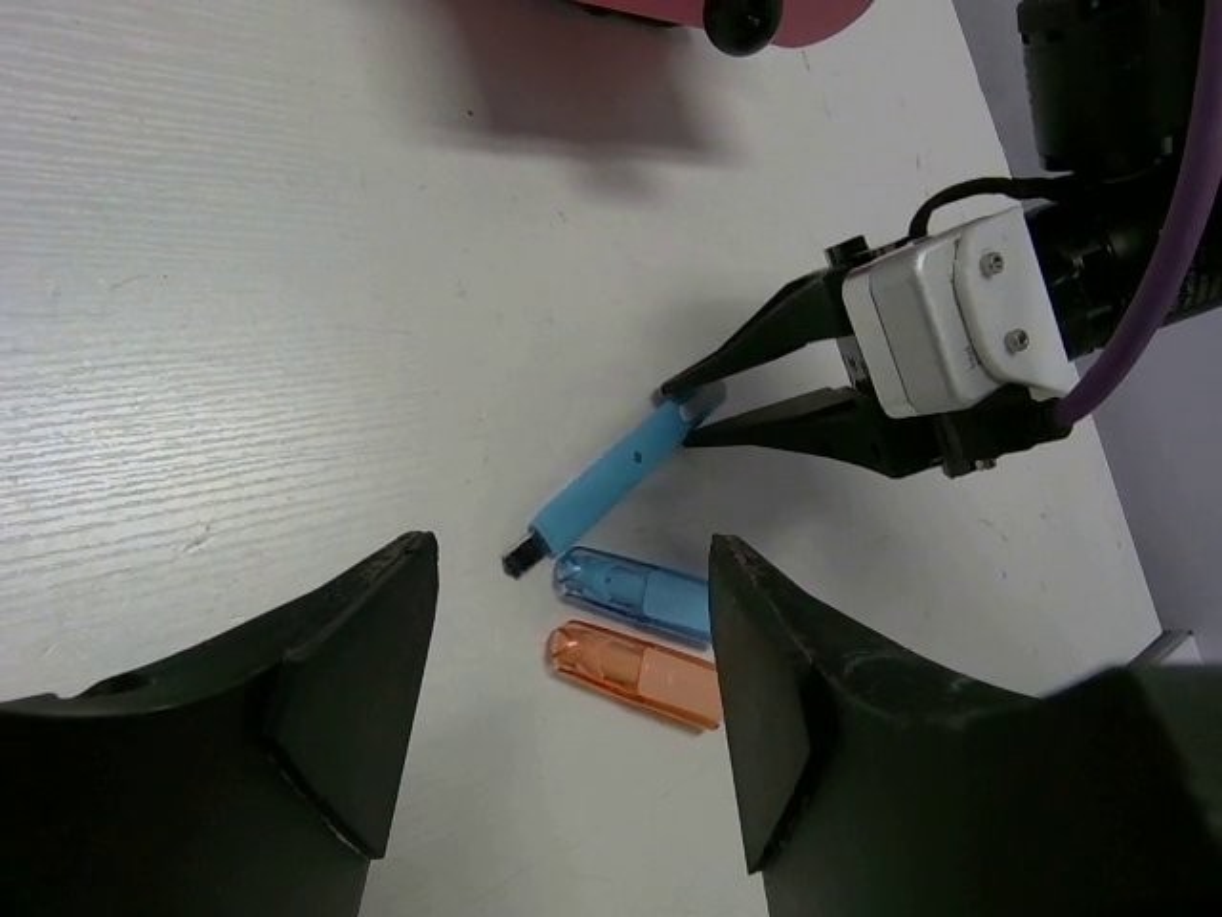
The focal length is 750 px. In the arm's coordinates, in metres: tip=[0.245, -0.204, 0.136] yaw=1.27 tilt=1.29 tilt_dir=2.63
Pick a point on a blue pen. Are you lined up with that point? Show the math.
Blue pen: at (652, 597)
Spot straight below the gripper: (352, 616)
Offset right in the picture: about 0.115 m
Offset up in the picture: about 0.016 m
Picture right, in the arm's axes = (cos(yaw), sin(yaw)) = (cos(1.27), sin(1.27)) = (0.296, 0.955)
Picture up, in the arm's axes = (-sin(yaw), cos(yaw)) = (-0.955, 0.296)
Move = offset right * picture right + offset up * picture up = 0.115 * (0.296, 0.955) + 0.016 * (-0.955, 0.296) = (0.019, 0.115) m
Target = tip + move = (0.245, -0.204) + (0.019, 0.115) = (0.264, -0.089) m
Distance to move = sqrt(0.019^2 + 0.115^2) = 0.117 m
Lined up (within 0.02 m)? 0.117 >= 0.02, so no
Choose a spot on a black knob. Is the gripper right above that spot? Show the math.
Black knob: at (736, 29)
Spot straight below the gripper: (352, 616)
Offset right in the picture: about 0.086 m
Offset up in the picture: about 0.219 m
Picture right, in the arm's axes = (cos(yaw), sin(yaw)) = (cos(1.27), sin(1.27)) = (0.296, 0.955)
Picture up, in the arm's axes = (-sin(yaw), cos(yaw)) = (-0.955, 0.296)
Move = offset right * picture right + offset up * picture up = 0.086 * (0.296, 0.955) + 0.219 * (-0.955, 0.296) = (-0.184, 0.147) m
Target = tip + move = (0.245, -0.204) + (-0.184, 0.147) = (0.061, -0.057) m
Distance to move = sqrt((-0.184)^2 + 0.147^2) = 0.236 m
Lined up (within 0.02 m)? 0.236 >= 0.02, so no
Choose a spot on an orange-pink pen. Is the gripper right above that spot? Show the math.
Orange-pink pen: at (652, 677)
Spot straight below the gripper: (352, 616)
Offset right in the picture: about 0.115 m
Offset up in the picture: about -0.014 m
Picture right, in the arm's axes = (cos(yaw), sin(yaw)) = (cos(1.27), sin(1.27)) = (0.296, 0.955)
Picture up, in the arm's axes = (-sin(yaw), cos(yaw)) = (-0.955, 0.296)
Move = offset right * picture right + offset up * picture up = 0.115 * (0.296, 0.955) + (-0.014) * (-0.955, 0.296) = (0.047, 0.106) m
Target = tip + move = (0.245, -0.204) + (0.047, 0.106) = (0.292, -0.098) m
Distance to move = sqrt(0.047^2 + 0.106^2) = 0.116 m
Lined up (within 0.02 m)? 0.116 >= 0.02, so no
